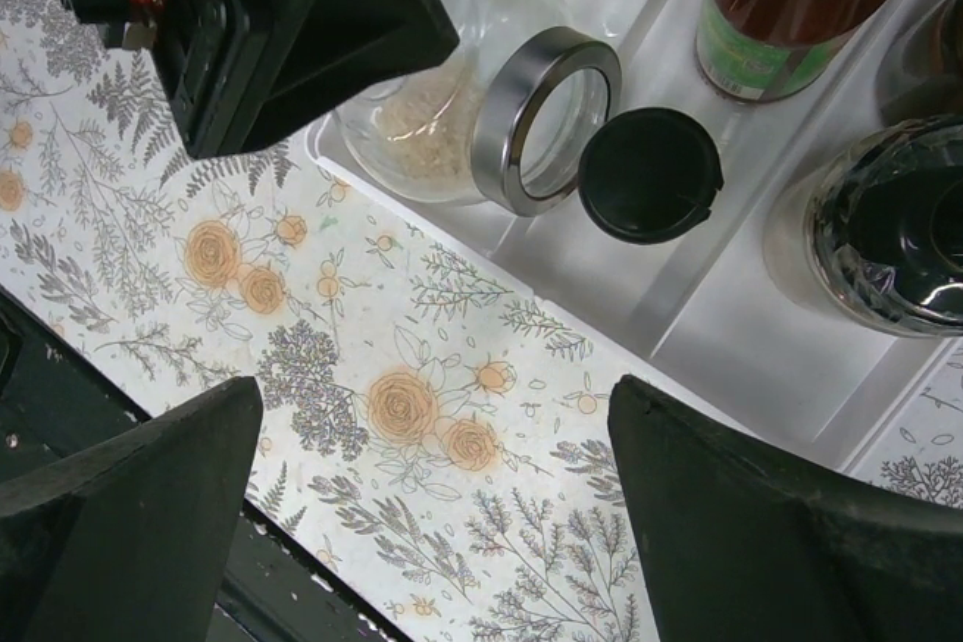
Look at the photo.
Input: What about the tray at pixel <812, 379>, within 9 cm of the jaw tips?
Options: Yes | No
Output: No
